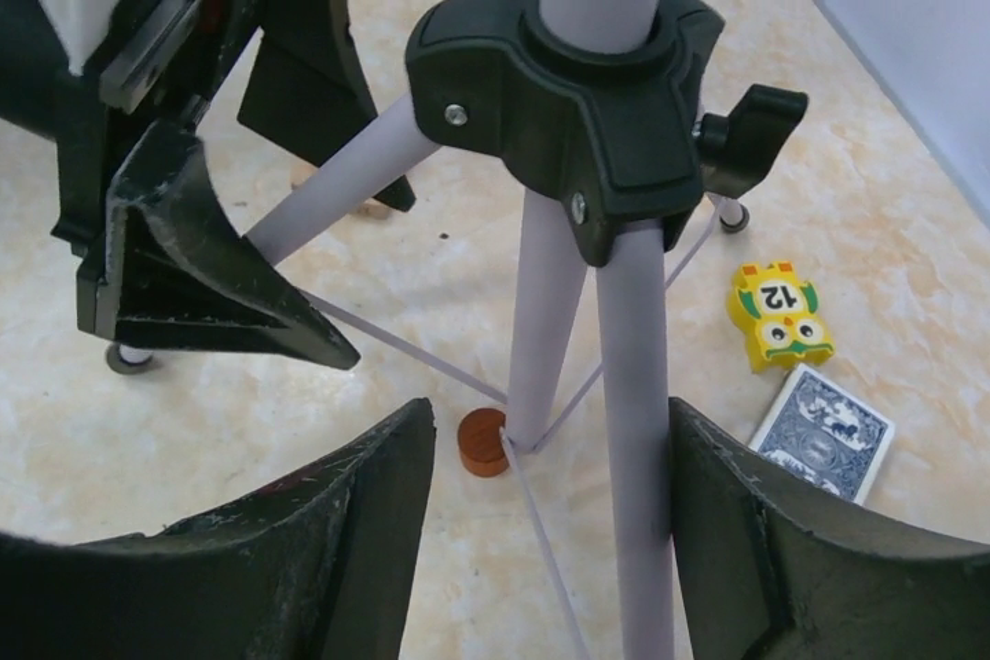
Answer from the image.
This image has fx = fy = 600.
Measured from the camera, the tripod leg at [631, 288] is 12.0 centimetres away.
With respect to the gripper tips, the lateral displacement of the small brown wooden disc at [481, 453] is 3.5 centimetres to the left.
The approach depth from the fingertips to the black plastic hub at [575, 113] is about 2.9 centimetres.
